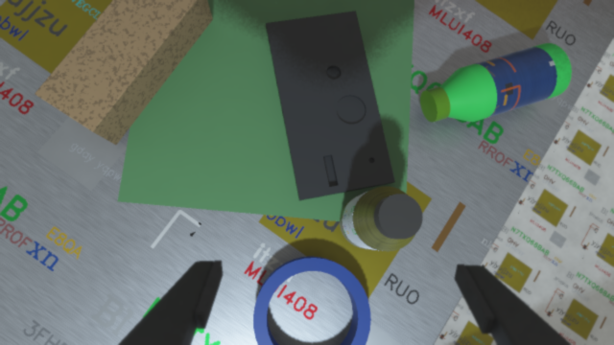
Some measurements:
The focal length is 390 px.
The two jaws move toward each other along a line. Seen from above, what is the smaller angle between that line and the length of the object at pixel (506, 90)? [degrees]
19
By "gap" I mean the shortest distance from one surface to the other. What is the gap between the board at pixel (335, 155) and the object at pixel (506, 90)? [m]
0.04
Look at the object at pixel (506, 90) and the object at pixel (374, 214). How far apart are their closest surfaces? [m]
0.08
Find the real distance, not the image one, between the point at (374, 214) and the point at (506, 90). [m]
0.18
